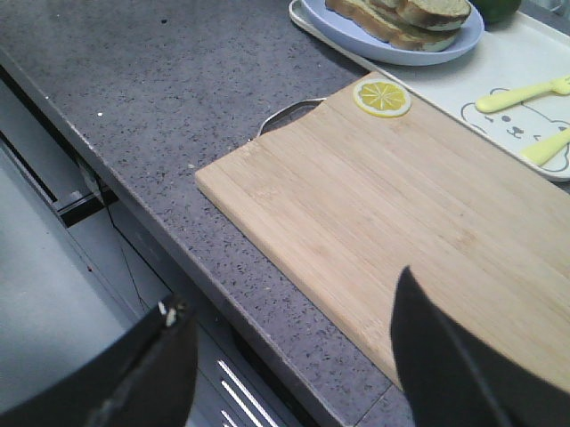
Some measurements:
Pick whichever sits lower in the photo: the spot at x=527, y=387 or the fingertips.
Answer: The spot at x=527, y=387.
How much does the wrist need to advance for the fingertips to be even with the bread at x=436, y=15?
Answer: 16.1 inches.
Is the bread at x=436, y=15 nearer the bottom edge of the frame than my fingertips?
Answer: No.
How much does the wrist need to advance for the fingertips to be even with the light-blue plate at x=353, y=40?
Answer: 15.4 inches.
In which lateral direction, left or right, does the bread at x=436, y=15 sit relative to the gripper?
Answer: Right.
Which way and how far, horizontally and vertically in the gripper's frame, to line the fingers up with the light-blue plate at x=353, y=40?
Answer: Right: 2.7 inches, then up: 2.7 inches.
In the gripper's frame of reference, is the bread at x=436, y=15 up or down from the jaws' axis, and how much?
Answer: Up: 3.7 inches.
